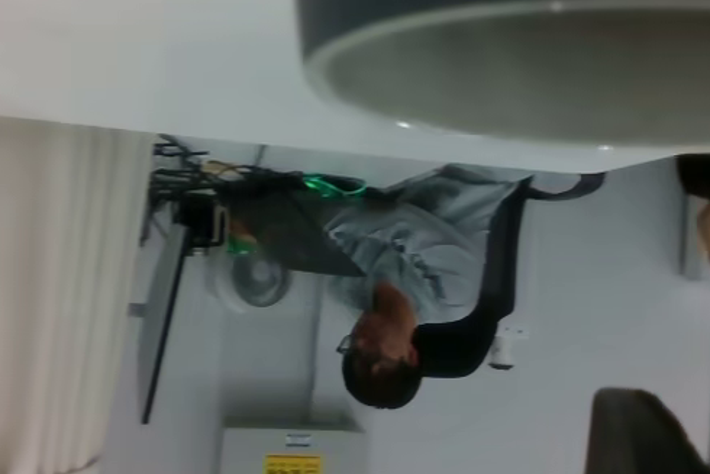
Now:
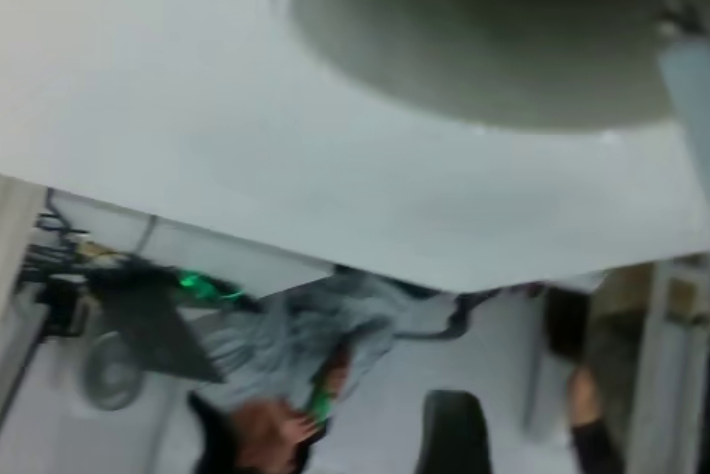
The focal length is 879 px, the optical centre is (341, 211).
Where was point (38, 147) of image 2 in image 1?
[131, 99]
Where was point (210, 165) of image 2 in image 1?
[302, 92]
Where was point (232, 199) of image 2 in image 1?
[332, 118]
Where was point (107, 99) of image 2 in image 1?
[183, 49]
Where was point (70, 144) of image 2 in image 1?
[160, 93]
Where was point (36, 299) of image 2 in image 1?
[174, 218]
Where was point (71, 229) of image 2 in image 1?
[191, 153]
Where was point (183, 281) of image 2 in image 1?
[307, 183]
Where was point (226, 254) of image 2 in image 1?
[344, 153]
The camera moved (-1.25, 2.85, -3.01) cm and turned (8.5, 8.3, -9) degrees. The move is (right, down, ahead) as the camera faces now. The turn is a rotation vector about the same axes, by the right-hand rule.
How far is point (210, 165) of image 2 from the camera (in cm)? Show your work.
Same point in image 1: (302, 92)
Lens distortion: small
Without the rotation = (302, 92) rotated by (-8.5, -8.3, 9) degrees = (183, 207)
Shift in y = 207 - 165 = 42 px
Pixels from centre = 207 - 211 = -4 px
Depth = (focal length * move down - pixels from centre * move ahead) / shift = (879 * 2.85 - (-4) * (-3.01)) / 42 = (2505.15 - 12.04) / 42 = 2493.11 / 42 = 59.4 cm
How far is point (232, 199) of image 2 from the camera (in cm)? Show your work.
Same point in image 1: (332, 118)
Lens distortion: small
Without the rotation = (332, 118) rotated by (-8.5, -8.3, 9) degrees = (209, 238)
Shift in y = 238 - 199 = 39 px
Pixels from centre = 238 - 211 = 27 px
Depth = (focal length * move down - pixels from centre * move ahead) / shift = (879 * 2.85 - 27 * (-3.01)) / 39 = (2505.15 - (-81.27)) / 39 = 2586.42 / 39 = 66.3 cm
